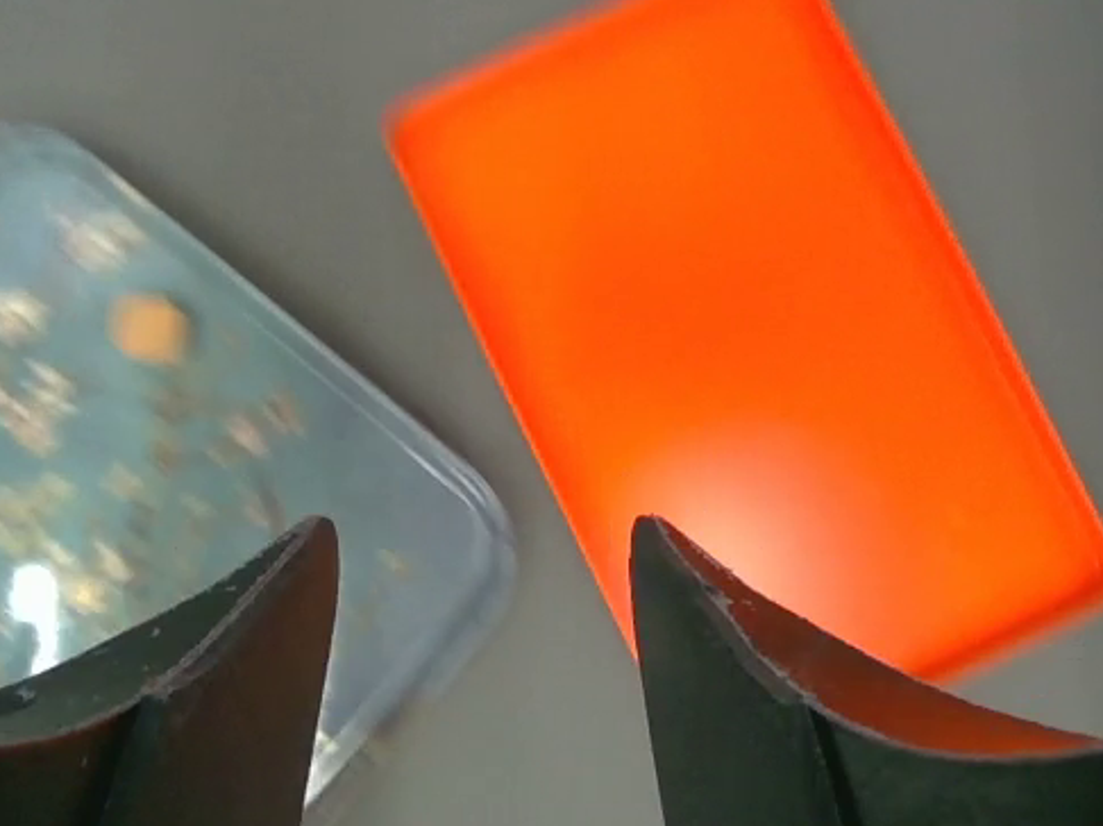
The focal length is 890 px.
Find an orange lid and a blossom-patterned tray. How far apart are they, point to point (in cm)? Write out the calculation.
Orange lid: pixel (734, 318), depth ≈ 39.4 cm
Blossom-patterned tray: pixel (53, 420), depth ≈ 39.5 cm
Difference across the image ≈ 30.7 cm
Depth difference = 39.5 - 39.4 = 0.1 cm
Total distance = √(difference across the image² + depth difference²) = √(30.7² + 0.1²) = 30.7 cm
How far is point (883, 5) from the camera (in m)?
0.405
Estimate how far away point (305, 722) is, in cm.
12.1
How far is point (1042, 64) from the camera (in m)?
0.401
